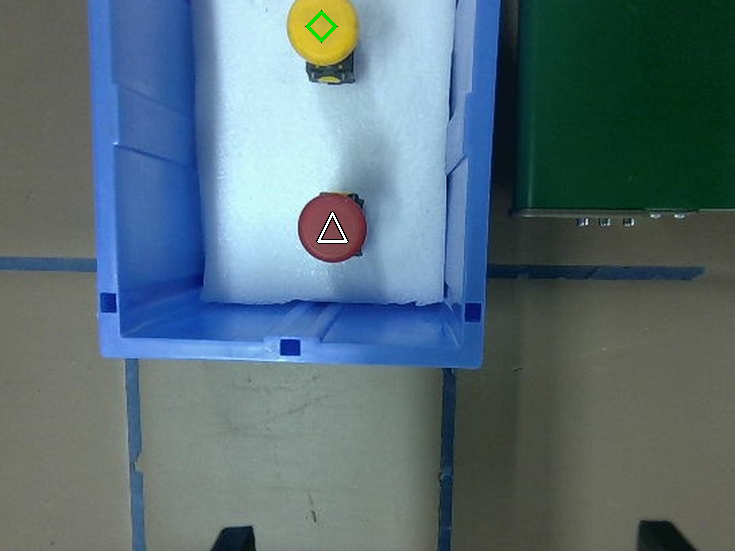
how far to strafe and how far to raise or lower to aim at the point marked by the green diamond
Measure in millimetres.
Left: 52 mm, up: 191 mm
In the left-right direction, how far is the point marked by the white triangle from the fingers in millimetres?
Left: 47 mm
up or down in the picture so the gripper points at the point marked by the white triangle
Up
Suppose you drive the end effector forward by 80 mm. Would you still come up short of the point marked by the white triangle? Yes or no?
Yes
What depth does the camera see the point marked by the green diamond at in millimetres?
331 mm
